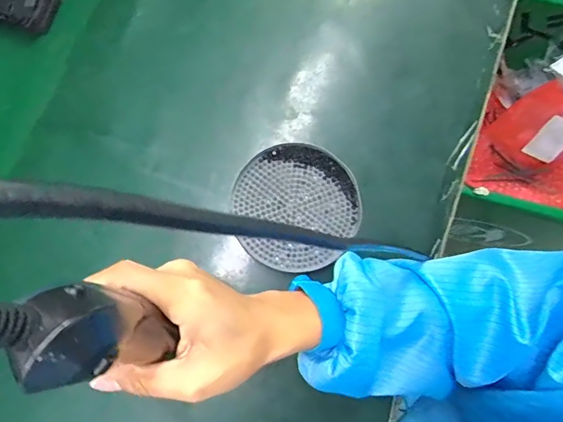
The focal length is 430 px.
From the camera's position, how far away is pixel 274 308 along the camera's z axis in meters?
0.280

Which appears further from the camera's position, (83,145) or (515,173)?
(515,173)

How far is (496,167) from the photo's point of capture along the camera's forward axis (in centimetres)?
71.0

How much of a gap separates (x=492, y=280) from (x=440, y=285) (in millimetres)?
41

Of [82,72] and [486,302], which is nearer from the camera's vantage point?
[486,302]

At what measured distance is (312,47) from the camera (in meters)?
0.419

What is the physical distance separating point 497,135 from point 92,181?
2.072 ft

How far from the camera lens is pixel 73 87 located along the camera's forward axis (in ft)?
1.370

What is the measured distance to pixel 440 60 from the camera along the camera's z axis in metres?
0.417

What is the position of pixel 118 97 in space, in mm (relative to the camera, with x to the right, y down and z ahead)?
(-158, -109, 418)

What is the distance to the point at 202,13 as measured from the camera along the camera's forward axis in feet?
1.439

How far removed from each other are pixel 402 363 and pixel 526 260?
135 mm

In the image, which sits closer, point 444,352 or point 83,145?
point 444,352

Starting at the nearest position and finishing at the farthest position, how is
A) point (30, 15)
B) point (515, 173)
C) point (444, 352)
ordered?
point (444, 352) → point (30, 15) → point (515, 173)

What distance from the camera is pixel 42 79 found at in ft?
1.366

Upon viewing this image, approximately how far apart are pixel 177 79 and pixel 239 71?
0.061 m

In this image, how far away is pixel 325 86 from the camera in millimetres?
413

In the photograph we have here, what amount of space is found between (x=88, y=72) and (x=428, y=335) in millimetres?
385

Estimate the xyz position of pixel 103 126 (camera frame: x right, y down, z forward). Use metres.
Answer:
(-0.171, -0.081, 0.415)

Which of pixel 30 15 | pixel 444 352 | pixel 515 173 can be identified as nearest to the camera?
pixel 444 352

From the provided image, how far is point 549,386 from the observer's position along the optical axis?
0.291m

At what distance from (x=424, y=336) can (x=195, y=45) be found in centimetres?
33.6

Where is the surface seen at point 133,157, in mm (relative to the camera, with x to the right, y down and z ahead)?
(-140, -51, 409)
